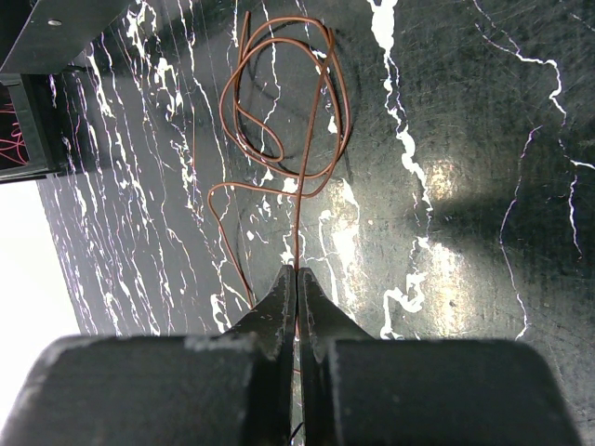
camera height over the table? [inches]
5.9 in
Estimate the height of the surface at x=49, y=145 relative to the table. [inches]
0.7 in
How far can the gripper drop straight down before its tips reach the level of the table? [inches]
2.1 in
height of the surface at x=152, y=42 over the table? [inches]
0.0 in
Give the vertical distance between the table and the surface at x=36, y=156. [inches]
1.5 in
